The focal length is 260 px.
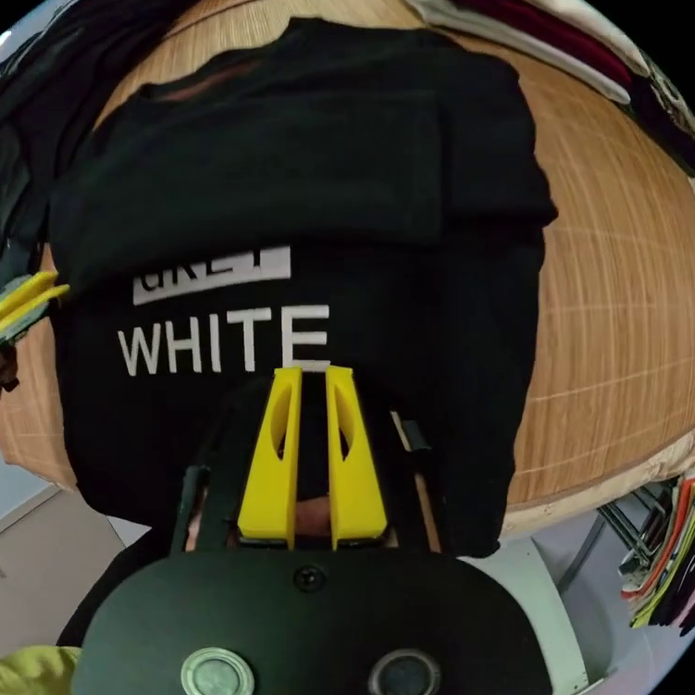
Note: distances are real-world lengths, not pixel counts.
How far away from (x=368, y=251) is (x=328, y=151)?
72 millimetres

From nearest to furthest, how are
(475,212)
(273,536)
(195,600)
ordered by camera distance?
(195,600) < (273,536) < (475,212)

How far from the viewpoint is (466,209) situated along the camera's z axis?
144 millimetres

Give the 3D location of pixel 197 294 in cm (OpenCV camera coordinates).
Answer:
(-10.7, -4.1, 16.5)

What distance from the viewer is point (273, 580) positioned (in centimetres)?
3.6

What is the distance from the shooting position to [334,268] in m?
0.159

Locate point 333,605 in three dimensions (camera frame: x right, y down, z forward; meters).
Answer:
(-0.001, 0.049, 0.033)

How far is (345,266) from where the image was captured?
0.159 meters

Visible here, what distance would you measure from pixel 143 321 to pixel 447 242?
236 millimetres

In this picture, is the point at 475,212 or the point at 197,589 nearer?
the point at 197,589

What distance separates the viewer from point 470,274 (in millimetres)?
154

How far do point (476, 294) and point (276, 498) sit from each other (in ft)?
0.517

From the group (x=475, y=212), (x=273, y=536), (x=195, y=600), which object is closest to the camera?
(x=195, y=600)

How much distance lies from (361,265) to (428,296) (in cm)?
4.6

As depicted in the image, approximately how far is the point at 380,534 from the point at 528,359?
0.162m

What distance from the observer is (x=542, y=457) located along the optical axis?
0.170 meters

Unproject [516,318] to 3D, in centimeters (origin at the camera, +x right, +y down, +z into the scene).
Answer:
(11.4, -2.2, 15.5)

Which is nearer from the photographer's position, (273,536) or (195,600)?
(195,600)

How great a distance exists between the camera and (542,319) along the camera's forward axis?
16.2cm

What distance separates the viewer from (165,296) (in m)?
0.169

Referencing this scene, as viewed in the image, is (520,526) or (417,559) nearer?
(417,559)

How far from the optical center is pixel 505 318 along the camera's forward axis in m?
0.155

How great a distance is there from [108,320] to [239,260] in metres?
0.152
